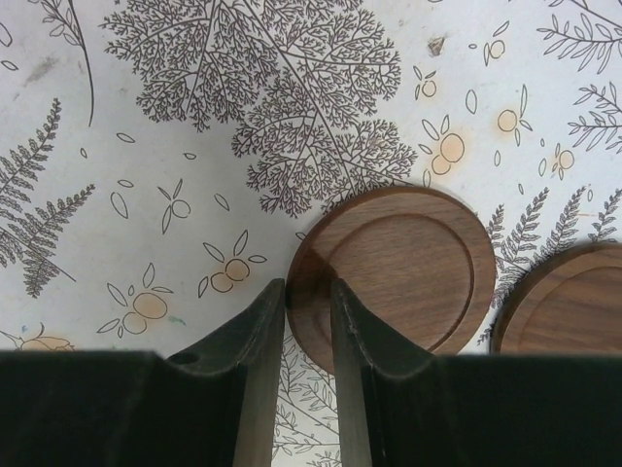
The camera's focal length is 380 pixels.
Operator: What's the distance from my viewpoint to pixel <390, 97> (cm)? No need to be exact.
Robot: approx. 14 centimetres
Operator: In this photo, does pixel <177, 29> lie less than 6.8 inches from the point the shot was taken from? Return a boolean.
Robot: true
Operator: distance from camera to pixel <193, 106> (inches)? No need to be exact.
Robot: approx. 5 inches
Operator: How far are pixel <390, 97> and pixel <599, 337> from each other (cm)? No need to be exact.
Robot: approx. 16 centimetres
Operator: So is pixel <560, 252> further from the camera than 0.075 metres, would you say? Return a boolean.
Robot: true
